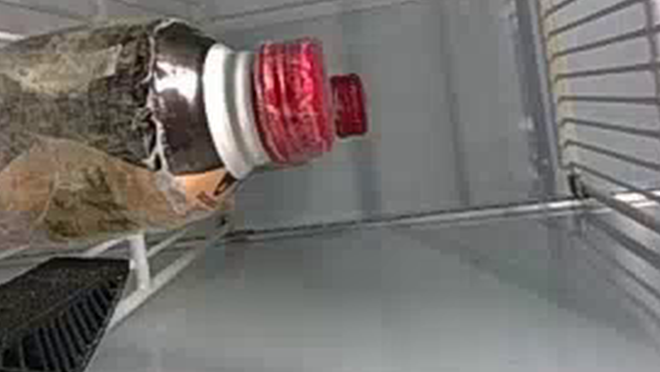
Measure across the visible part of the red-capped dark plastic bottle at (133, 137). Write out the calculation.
Actual size ≈ 6.2 cm
Edge pixels: (115, 25), (148, 228)
Size in the image = √((148 − 115)² + (228 − 25)²) = 206 px
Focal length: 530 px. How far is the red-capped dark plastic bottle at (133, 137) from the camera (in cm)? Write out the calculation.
Depth = focal length × actual size ÷ size in the image = 530 × 6.2 ÷ 206 = 16.0 cm
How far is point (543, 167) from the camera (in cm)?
43.9
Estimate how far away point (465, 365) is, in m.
0.187
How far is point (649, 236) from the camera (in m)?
0.309
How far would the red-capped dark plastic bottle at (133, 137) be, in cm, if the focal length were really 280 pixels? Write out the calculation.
Depth = focal length × actual size ÷ size in the image = 280 × 6.2 ÷ 206 = 8.4 cm
